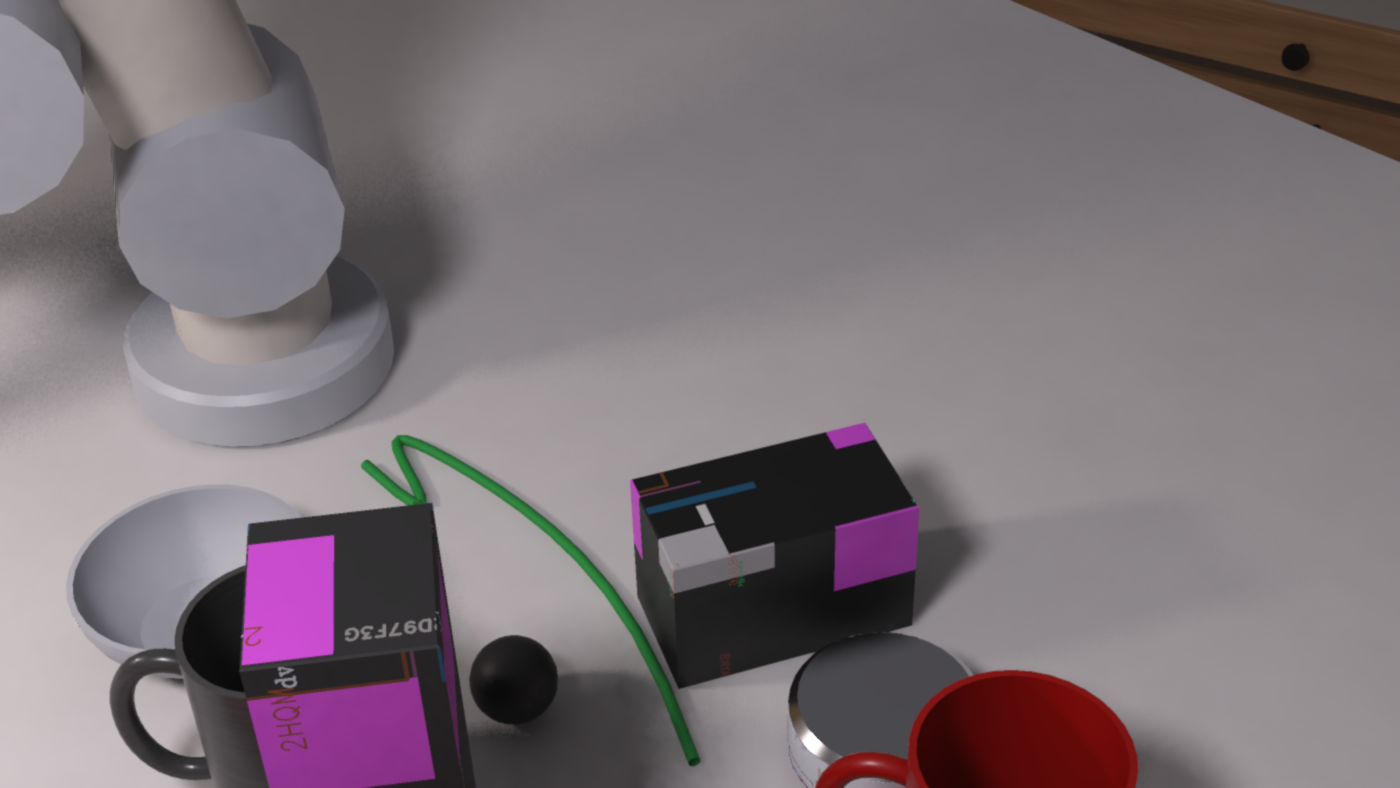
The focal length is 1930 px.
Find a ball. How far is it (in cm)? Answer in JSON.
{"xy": [513, 679], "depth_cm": 84.8}
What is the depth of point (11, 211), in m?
0.889
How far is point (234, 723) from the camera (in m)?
0.751
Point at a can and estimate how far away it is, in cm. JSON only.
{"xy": [863, 700], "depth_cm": 83.3}
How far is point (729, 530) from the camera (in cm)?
85.6
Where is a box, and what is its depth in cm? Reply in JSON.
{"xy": [773, 552], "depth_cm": 85.2}
